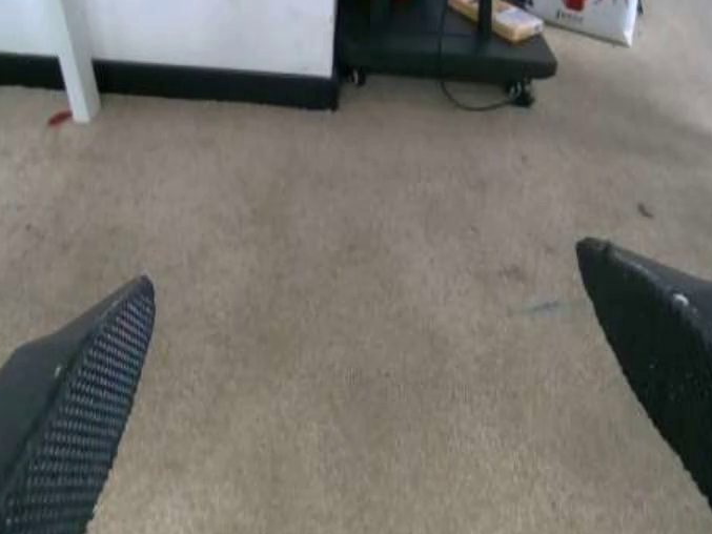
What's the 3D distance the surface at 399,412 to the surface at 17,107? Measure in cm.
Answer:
Around 78.3cm
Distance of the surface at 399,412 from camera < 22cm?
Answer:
No
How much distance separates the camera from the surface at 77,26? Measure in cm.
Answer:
Around 78.2cm
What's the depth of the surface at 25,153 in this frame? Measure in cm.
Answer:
Around 76.7cm
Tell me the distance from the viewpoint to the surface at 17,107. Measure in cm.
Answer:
Around 85.0cm
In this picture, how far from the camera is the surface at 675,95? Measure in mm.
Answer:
Around 1095mm
